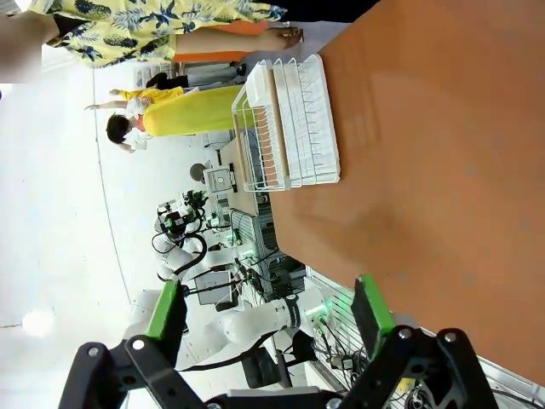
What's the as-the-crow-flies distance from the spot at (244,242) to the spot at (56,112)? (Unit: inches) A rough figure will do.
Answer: About 154 inches.
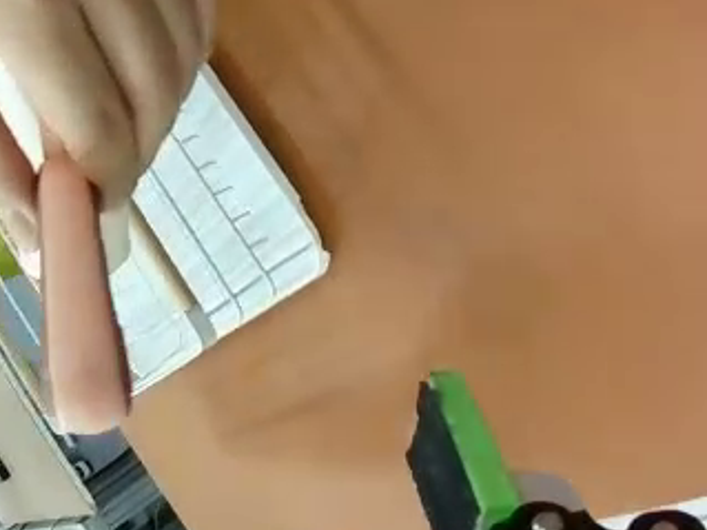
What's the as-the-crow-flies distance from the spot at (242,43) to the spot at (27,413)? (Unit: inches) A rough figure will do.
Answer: About 59 inches.
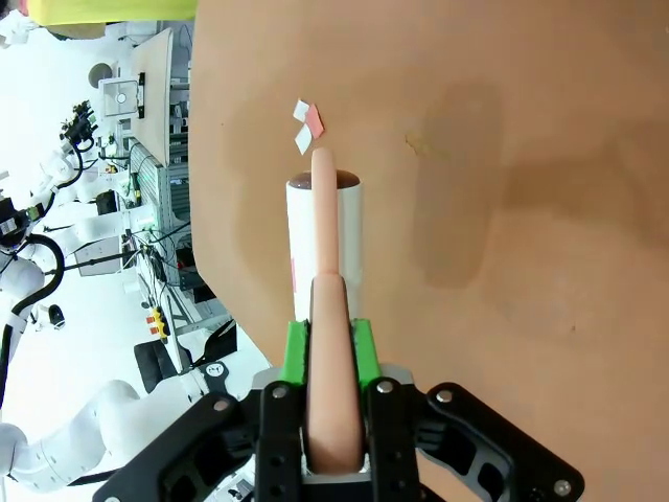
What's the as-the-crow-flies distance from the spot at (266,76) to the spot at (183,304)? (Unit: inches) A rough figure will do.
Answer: About 70 inches.
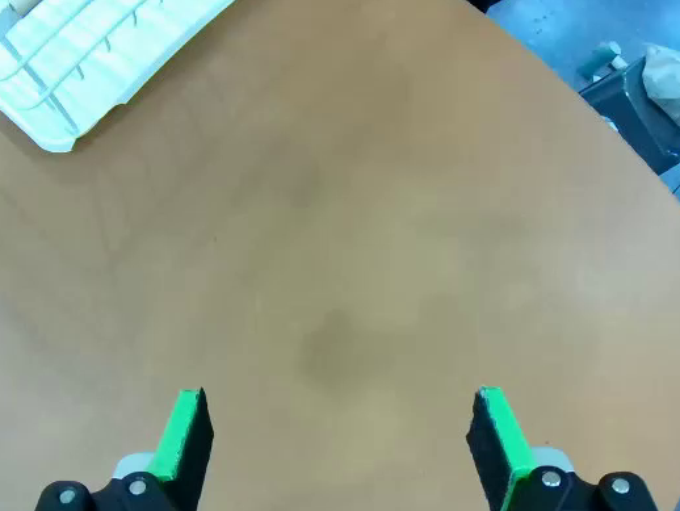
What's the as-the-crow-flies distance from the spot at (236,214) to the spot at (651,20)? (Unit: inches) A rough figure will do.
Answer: About 76 inches.
